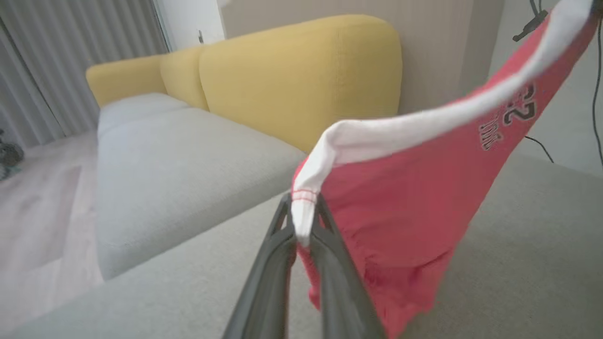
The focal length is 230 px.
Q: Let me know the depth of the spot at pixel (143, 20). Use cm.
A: ~265.2 cm
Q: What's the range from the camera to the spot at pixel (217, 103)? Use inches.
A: ~50.3 in
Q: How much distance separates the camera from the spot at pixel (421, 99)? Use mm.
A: ~722 mm
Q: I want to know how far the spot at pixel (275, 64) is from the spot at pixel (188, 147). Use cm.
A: ~38.6 cm
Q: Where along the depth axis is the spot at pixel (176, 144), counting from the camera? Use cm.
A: ~77.3 cm
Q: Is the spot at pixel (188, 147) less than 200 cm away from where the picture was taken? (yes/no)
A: Yes
